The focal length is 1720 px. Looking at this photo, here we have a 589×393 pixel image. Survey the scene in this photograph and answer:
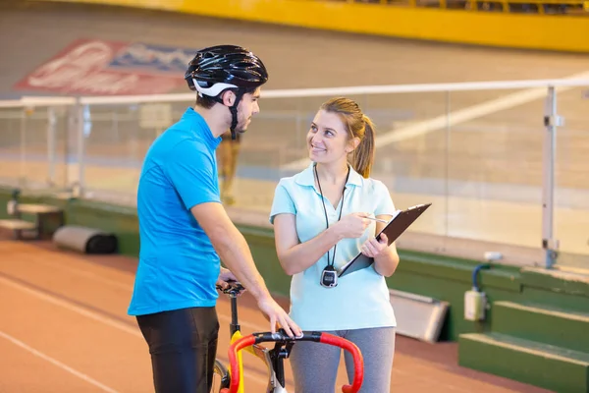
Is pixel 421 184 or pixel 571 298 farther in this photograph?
pixel 421 184

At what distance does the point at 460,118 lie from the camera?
47.5 ft

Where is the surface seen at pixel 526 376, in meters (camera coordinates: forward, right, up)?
(10.94, 1.48, -1.15)

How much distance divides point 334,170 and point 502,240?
7137 mm

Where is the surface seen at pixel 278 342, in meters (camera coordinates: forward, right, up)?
(5.38, -0.05, -0.46)

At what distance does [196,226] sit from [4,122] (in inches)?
1027

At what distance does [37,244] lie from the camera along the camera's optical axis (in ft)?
81.0

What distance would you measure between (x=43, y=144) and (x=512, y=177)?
14452 mm

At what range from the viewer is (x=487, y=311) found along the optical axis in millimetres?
12624

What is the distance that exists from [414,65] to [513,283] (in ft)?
128

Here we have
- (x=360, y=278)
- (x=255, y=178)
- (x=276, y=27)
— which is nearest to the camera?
(x=360, y=278)

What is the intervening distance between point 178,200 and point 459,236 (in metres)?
8.83

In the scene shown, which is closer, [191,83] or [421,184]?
[191,83]

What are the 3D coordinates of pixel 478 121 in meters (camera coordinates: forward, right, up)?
(14.61, 1.56, 0.64)

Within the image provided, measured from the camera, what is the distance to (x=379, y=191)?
6.49m

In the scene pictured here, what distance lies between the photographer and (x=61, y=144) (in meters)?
26.3

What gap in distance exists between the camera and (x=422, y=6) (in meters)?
52.3

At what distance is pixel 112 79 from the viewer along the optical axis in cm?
4307

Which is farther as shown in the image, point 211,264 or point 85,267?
point 85,267

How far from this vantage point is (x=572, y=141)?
1260 cm

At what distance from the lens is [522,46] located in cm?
4976

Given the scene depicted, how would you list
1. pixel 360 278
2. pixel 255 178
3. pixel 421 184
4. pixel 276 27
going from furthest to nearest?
pixel 276 27 > pixel 255 178 > pixel 421 184 > pixel 360 278

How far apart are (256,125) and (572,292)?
8338mm
